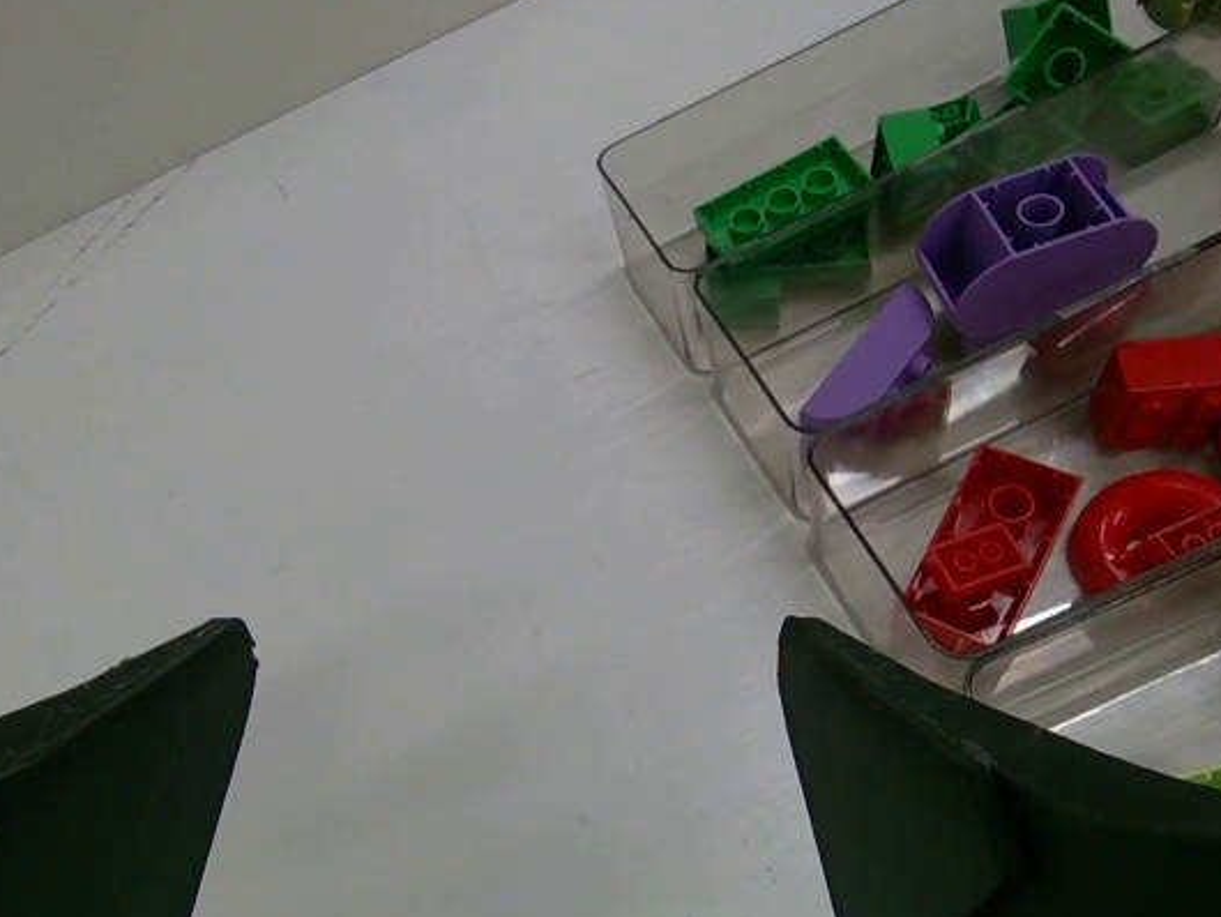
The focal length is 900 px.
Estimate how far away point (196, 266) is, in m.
0.476
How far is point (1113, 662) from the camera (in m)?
0.272
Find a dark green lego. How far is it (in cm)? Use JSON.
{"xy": [1026, 19], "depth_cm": 35.2}
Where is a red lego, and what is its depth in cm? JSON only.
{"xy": [1010, 508], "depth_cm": 28.6}
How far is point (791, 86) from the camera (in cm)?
35.7
